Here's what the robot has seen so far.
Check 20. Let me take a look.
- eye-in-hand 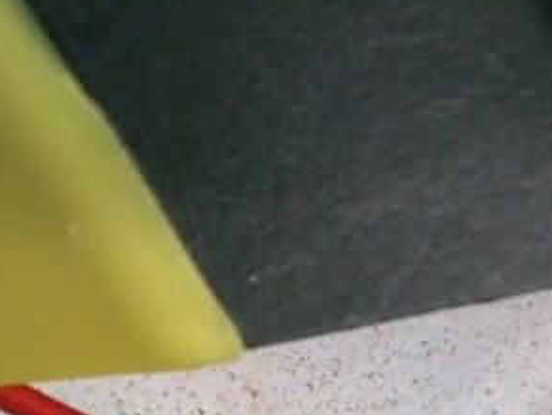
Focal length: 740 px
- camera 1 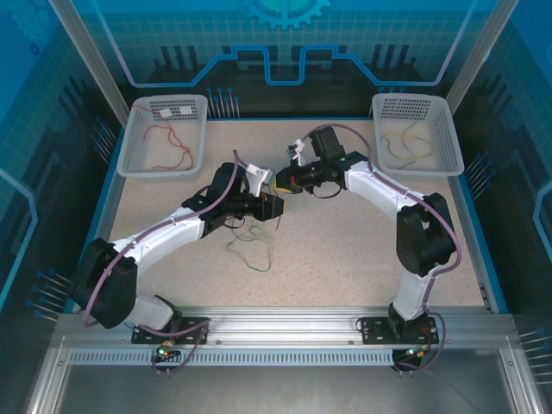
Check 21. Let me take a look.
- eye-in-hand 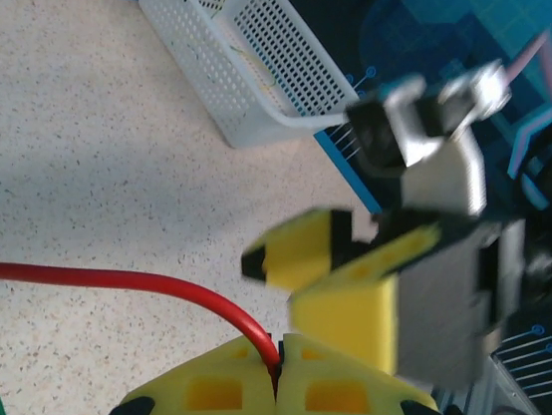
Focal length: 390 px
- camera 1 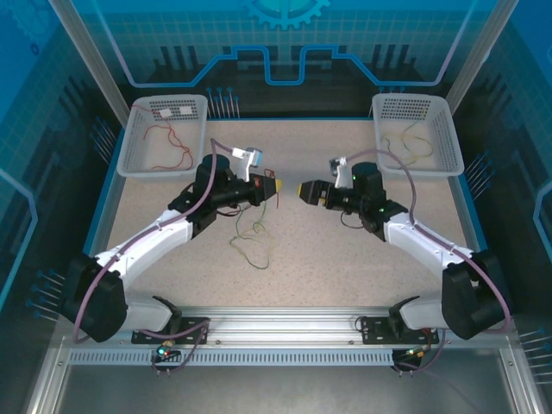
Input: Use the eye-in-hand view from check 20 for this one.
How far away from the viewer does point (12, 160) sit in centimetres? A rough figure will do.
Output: Roughly 5 cm
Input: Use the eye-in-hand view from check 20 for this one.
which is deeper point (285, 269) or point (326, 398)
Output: Point (326, 398)
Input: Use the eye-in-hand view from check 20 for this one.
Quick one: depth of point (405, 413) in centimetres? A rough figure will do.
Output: Roughly 31 cm
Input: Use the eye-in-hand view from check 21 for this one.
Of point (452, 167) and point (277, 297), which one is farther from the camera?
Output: Point (277, 297)
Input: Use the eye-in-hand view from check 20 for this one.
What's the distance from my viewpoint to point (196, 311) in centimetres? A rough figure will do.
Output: Roughly 5 cm
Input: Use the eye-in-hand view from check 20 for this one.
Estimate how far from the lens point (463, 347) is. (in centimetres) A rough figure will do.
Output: Roughly 35 cm
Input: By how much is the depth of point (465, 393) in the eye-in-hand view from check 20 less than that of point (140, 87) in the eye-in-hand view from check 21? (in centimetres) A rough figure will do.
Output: 14 cm
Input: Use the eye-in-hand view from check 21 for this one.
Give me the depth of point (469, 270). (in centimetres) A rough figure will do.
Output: Roughly 14 cm
